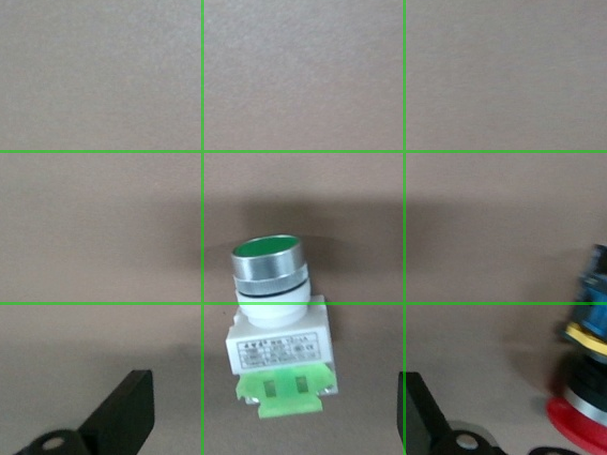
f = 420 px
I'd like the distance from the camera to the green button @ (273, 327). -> around 14.9 cm
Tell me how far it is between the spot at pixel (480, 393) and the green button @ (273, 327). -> around 10.6 cm
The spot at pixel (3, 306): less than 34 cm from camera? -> yes
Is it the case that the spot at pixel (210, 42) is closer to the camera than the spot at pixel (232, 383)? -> yes
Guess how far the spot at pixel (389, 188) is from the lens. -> around 16.3 cm
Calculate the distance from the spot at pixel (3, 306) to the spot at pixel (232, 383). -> around 10.3 cm
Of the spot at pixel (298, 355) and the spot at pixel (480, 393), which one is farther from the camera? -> the spot at pixel (480, 393)
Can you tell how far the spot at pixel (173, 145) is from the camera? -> around 15.8 cm
